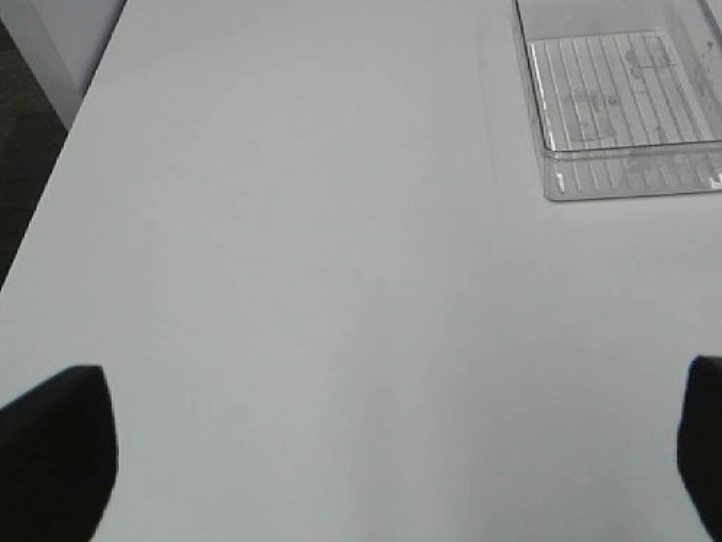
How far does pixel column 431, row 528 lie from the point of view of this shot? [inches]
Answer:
13.7 in.
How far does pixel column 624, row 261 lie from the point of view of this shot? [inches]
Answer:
16.8 in.
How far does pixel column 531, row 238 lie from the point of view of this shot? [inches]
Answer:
17.5 in.
